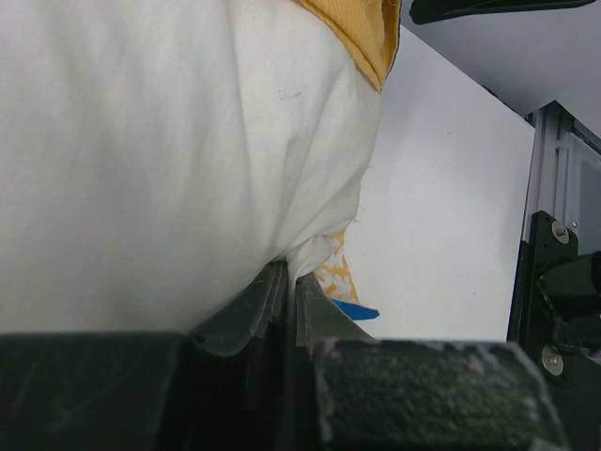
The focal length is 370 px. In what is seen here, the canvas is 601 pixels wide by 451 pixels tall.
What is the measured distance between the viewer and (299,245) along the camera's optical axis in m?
0.140

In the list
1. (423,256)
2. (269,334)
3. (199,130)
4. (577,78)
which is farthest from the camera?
(577,78)

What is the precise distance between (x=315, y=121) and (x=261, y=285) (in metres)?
0.060

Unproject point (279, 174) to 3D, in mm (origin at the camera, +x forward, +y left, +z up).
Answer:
(124, 8, 18)

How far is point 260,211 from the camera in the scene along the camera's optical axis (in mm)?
123

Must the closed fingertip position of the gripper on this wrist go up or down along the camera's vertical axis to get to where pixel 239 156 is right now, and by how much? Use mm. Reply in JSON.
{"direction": "up", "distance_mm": 40}

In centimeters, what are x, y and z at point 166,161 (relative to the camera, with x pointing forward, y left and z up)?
(11.1, 4.2, 2.1)

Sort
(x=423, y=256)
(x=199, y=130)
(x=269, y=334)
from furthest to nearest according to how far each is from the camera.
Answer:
(x=423, y=256)
(x=199, y=130)
(x=269, y=334)

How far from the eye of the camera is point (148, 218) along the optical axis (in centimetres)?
11.2

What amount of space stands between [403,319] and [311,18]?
273 mm

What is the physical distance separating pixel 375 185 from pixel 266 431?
0.319m

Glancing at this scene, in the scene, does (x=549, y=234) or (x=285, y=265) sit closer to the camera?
(x=285, y=265)

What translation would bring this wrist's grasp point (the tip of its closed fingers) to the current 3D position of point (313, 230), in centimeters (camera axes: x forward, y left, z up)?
(-0.8, -0.8, 1.6)

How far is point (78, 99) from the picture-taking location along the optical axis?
0.106 metres

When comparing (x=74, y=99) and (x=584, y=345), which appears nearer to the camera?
(x=74, y=99)

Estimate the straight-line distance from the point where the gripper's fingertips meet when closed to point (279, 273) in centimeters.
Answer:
2.4

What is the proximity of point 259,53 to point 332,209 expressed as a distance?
2.49 inches

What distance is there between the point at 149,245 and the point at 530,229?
1.526ft

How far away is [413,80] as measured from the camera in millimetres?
453

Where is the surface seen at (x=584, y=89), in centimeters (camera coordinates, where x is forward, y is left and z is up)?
(50.8, -39.2, 19.5)

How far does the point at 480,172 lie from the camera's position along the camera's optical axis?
17.49 inches

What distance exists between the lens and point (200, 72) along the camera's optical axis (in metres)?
0.111

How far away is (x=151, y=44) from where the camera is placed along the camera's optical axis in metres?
0.107

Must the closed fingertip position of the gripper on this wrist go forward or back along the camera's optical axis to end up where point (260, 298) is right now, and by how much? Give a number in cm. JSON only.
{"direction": "back", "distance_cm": 4.7}

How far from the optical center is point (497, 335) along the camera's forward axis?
0.370m

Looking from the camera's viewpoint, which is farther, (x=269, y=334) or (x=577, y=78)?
(x=577, y=78)

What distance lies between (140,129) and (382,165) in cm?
30.8
